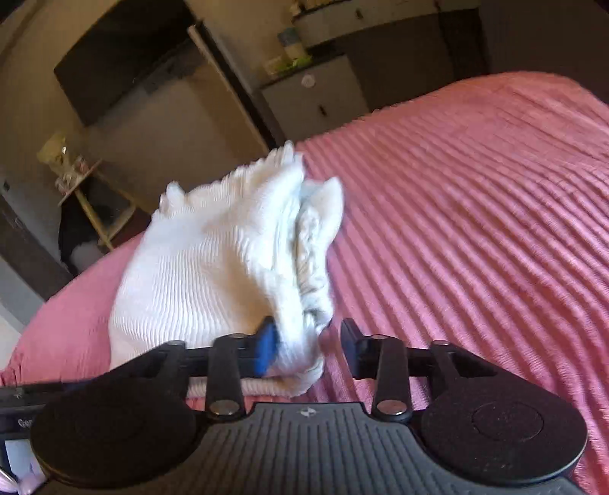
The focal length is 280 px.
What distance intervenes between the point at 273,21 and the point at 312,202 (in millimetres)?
1472

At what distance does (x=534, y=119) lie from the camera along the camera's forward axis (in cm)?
20.5

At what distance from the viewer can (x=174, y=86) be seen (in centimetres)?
129.5

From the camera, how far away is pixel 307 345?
127 millimetres

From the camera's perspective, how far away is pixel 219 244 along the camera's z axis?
0.618 ft

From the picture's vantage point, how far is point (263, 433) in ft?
0.162

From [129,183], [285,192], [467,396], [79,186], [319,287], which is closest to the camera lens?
[467,396]

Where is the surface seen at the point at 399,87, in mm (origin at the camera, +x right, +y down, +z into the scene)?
(520, -1019, 1409)

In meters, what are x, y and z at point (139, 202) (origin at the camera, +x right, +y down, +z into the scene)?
(-1.173, -0.384, 1.655)

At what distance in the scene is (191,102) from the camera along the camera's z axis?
138.2cm

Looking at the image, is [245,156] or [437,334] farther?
[245,156]

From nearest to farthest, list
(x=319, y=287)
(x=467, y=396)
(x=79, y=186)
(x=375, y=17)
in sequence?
(x=467, y=396), (x=319, y=287), (x=375, y=17), (x=79, y=186)

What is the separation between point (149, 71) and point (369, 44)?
49.21 inches

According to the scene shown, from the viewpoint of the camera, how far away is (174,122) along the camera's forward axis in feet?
4.737

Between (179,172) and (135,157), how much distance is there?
13.44 inches

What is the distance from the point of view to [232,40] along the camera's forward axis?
1.132 m

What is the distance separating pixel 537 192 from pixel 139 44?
1.827 metres

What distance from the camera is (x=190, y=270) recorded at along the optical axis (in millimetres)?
191

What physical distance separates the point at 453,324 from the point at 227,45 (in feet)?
5.351

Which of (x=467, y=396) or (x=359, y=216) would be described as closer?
(x=467, y=396)

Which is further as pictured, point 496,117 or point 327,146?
point 327,146

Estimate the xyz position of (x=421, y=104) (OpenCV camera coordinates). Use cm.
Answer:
(14.6, -20.5, 31.7)

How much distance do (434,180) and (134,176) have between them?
1990mm
